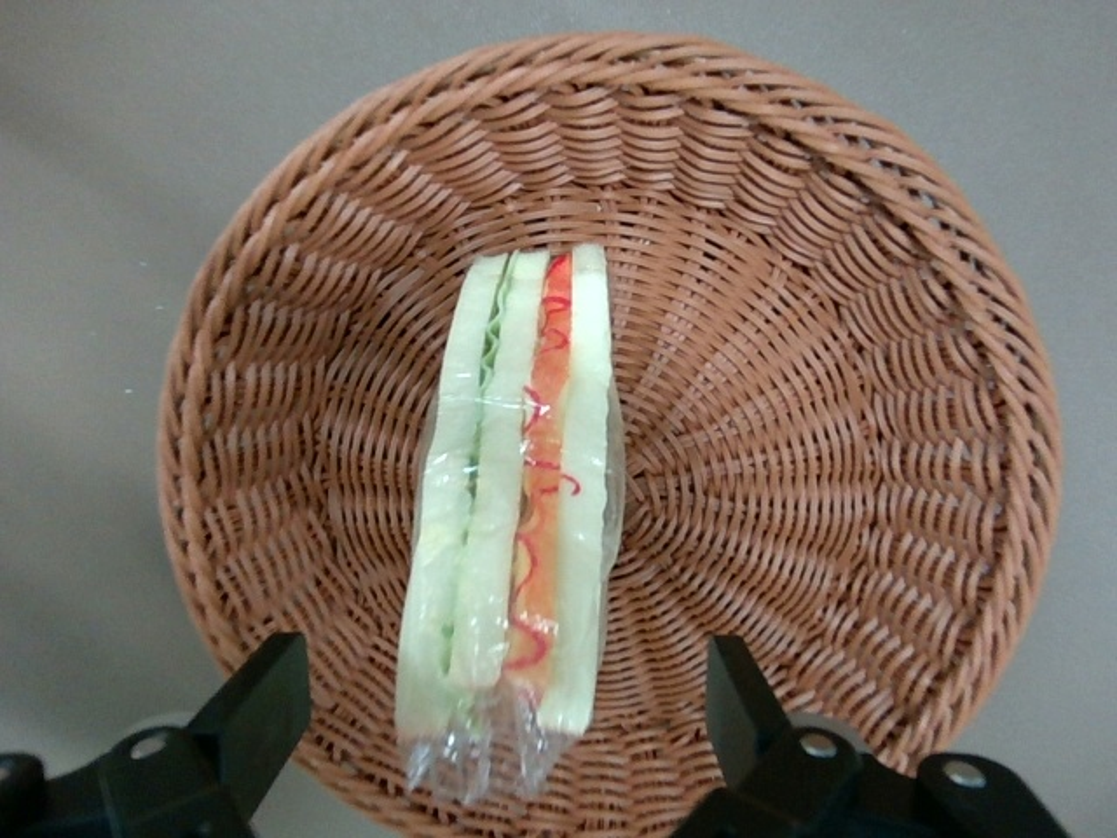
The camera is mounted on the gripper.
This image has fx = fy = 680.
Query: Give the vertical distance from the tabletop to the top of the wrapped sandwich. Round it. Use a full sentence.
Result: The top of the wrapped sandwich is 0.13 meters above the tabletop.
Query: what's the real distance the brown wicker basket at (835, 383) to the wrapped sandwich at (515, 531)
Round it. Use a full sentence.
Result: Between the brown wicker basket at (835, 383) and the wrapped sandwich at (515, 531), the distance is 0.14 meters.
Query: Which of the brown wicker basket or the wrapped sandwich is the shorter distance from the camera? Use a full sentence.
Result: Of the brown wicker basket and the wrapped sandwich, the shallower in depth is the wrapped sandwich.
